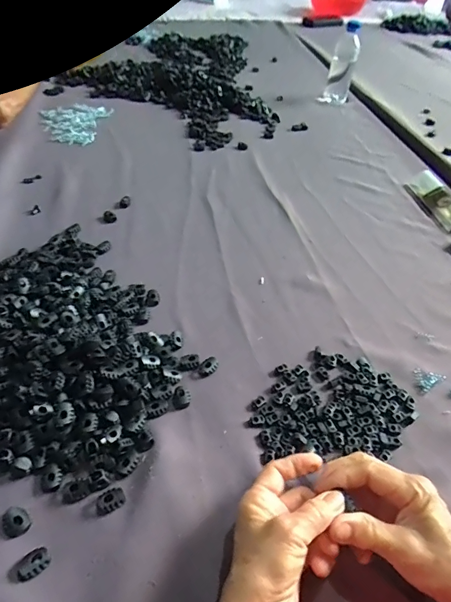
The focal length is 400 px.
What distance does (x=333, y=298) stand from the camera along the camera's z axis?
1.753ft

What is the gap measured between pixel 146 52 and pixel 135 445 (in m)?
1.317

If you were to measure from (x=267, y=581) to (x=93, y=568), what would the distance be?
13.9cm

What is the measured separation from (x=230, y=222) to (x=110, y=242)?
19.1 cm

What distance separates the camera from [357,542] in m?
0.283

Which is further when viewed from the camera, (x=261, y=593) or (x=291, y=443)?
(x=291, y=443)

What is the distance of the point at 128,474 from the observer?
351 millimetres

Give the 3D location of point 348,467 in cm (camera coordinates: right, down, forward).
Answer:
(9.5, 12.9, 30.9)

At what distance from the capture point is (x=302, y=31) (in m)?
1.598

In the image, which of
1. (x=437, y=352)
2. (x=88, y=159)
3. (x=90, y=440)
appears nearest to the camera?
(x=90, y=440)

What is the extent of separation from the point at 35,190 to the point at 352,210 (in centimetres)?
55.4

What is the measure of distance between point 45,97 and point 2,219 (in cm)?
54.5

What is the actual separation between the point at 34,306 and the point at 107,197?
0.289 meters

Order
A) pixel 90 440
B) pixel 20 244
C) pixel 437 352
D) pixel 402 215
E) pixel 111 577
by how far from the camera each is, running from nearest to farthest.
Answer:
pixel 111 577
pixel 90 440
pixel 437 352
pixel 20 244
pixel 402 215

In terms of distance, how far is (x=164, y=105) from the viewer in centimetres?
98.3

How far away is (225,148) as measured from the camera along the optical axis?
0.838m

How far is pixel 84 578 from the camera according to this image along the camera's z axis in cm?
29.8

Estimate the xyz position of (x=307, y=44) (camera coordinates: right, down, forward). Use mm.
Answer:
(307, -965, 1505)

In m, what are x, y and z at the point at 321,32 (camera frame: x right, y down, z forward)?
(0.361, -1.010, 1.507)

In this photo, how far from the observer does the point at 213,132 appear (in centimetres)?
87.9

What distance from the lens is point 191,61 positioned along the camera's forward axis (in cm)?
124.9

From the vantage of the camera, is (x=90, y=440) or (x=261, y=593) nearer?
(x=261, y=593)
